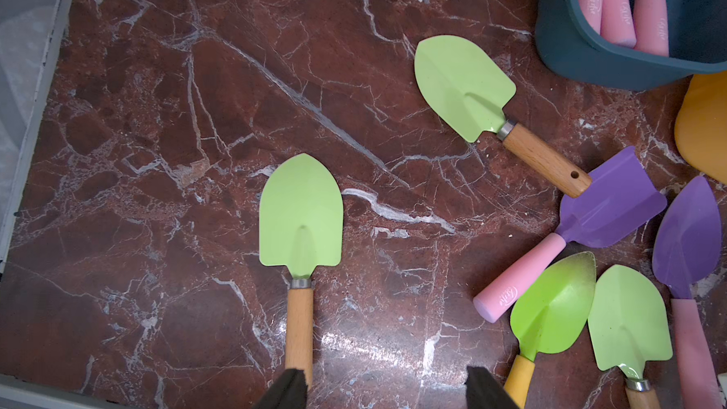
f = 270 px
L/R offset to the purple shovel at (686, 254) from the tips (cm)? Round it. Positive means right.

31

What distance separates the purple shovel at (686, 254) from the camera (cm)? Round it.

28

Is the separation between the green shovel at (300, 212) and the tool tip below 10 centimetres?

no

